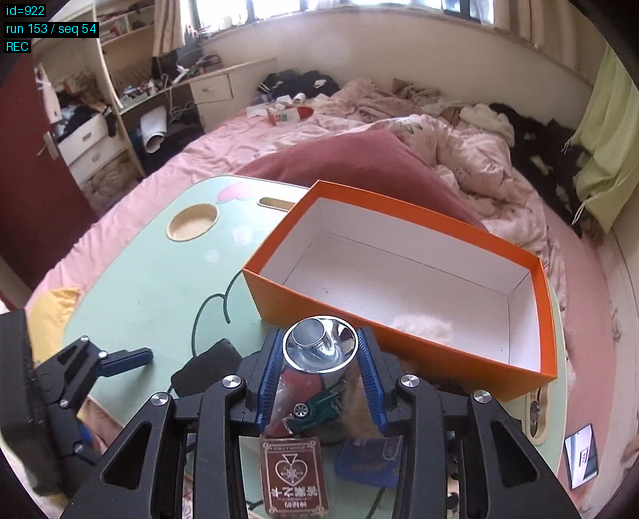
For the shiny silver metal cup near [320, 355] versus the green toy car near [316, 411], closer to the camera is the shiny silver metal cup.
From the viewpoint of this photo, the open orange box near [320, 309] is 148 millimeters away.
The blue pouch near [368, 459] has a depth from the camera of 120 millimeters.
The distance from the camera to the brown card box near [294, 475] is 115 millimeters.
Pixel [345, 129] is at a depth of 729 millimeters.
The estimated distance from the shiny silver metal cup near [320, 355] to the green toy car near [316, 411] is 60 millimeters.
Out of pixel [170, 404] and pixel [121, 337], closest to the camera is pixel [170, 404].
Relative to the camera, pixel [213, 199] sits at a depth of 329 millimeters.
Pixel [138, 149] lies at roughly 1217 millimeters from the camera.
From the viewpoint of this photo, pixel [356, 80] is 947 millimeters away.
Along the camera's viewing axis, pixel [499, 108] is 678 millimeters out.
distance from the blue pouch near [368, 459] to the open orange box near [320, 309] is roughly 104 millimeters
